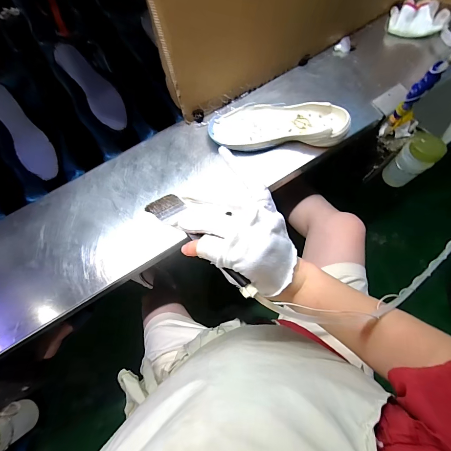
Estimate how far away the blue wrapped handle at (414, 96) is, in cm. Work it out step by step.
Endpoints: (444, 60), (391, 129)
True size ≈ 16.7 cm
Size in pixels = √((444 − 391)² + (129 − 60)²) = 87 px
Focal length ≈ 280 px
Distance from the camera = focal length × true size / size in pixels = 280 × 16.7 / 87 = 53.7 cm
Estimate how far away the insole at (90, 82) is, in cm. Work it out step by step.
Endpoints: (61, 43), (123, 129)
True size ≈ 25.1 cm
Size in pixels = √((123 − 61)² + (129 − 43)²) = 106 px
Distance from the camera = focal length × true size / size in pixels = 280 × 25.1 / 106 = 66.3 cm
